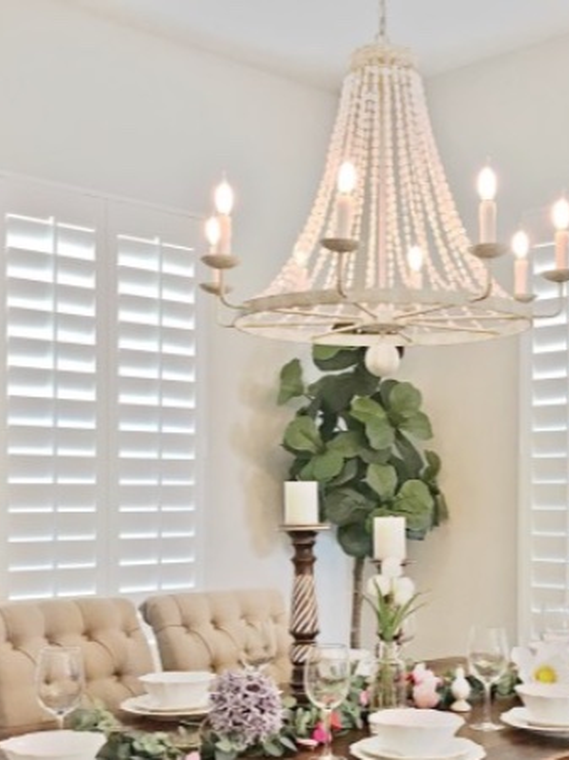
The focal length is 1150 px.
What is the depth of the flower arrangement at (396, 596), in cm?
267.4
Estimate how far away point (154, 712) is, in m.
2.475
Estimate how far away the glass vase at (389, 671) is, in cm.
258.8
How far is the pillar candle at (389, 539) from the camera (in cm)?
290.2
